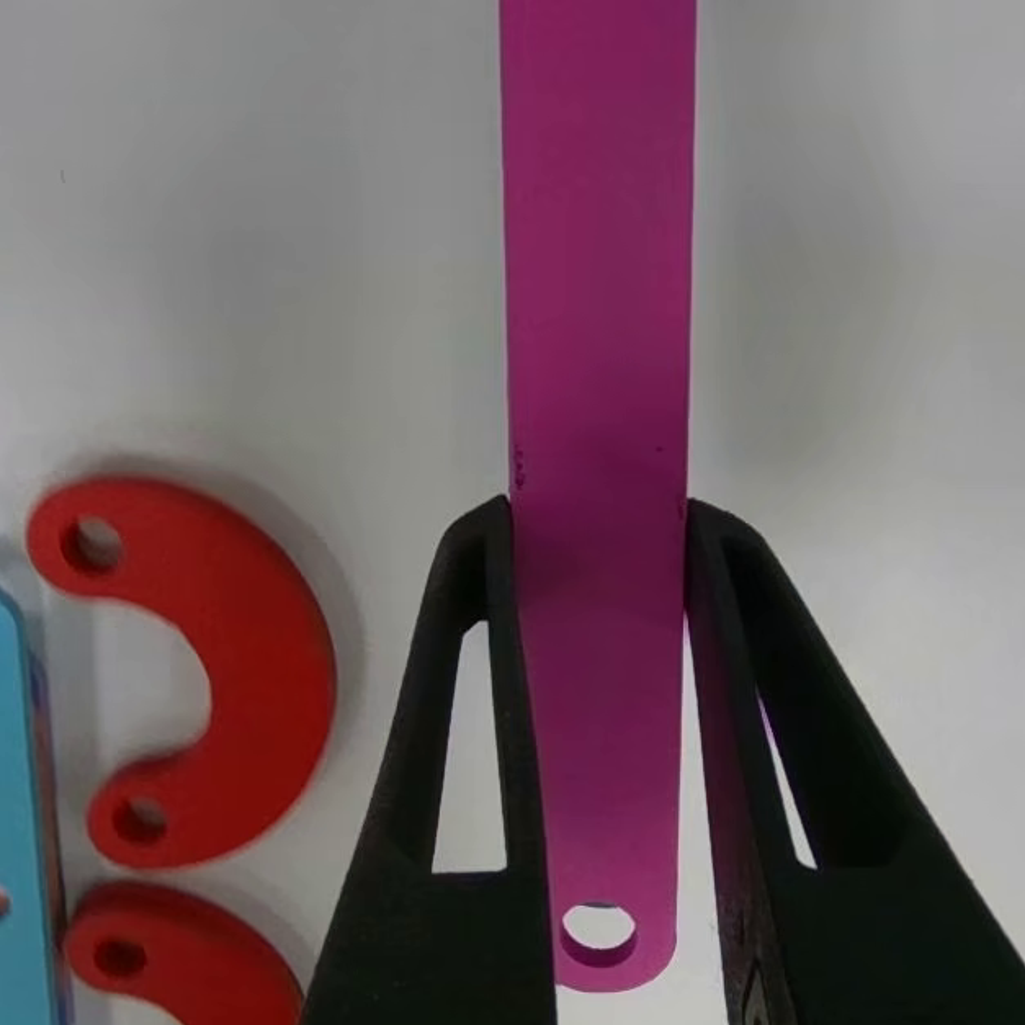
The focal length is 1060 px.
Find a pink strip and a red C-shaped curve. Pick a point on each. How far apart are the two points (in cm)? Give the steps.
Pink strip: at (597, 54), depth ~ 10.8 cm
Red C-shaped curve: at (190, 566), depth ~ 16.7 cm
Offset in the image plane ~ 8.0 cm
Depth offset = 16.7 - 10.8 = 5.9 cm
Total distance = sqrt(offset in the image plane**2 + depth offset**2) = sqrt(8.0**2 + 5.9**2) = 9.9 cm
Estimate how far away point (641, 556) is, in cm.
12.4
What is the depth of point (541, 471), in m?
0.121
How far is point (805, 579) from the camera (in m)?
0.181
